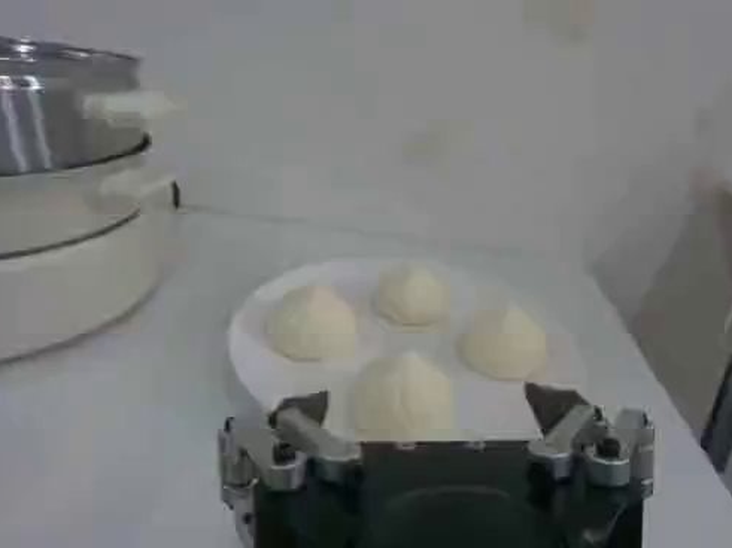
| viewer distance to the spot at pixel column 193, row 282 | 584 millimeters |
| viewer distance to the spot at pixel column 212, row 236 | 719 millimeters |
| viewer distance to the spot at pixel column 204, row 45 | 655 millimeters |
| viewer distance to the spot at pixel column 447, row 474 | 117 millimeters |
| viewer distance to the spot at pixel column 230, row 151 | 712 millimeters |
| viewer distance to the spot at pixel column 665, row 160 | 644 millimeters |
